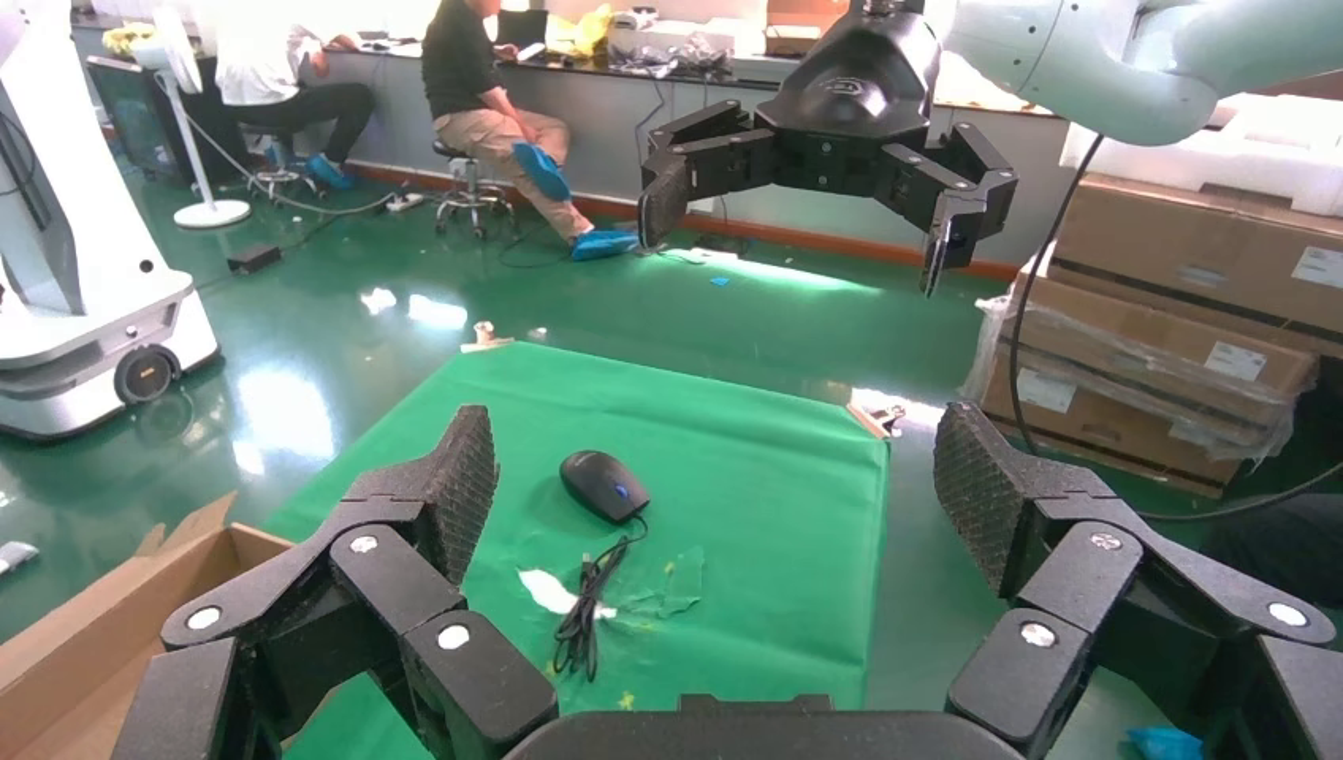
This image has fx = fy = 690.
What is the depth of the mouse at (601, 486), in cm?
77.5
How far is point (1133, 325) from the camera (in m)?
1.751
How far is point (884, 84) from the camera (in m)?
0.322
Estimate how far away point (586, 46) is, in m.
2.963
